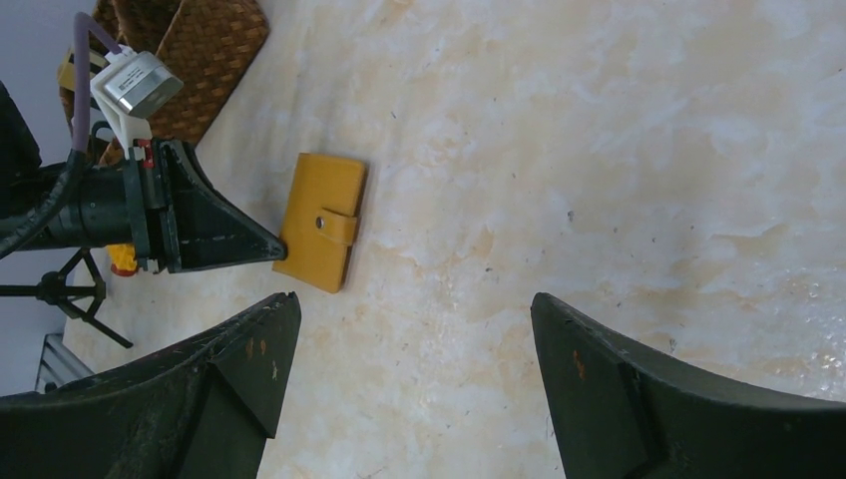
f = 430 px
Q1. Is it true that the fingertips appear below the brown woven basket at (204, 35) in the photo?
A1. yes

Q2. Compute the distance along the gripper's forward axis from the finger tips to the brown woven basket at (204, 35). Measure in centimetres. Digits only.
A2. 32.4

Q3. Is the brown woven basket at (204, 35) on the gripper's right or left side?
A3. left

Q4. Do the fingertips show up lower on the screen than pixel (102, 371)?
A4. no

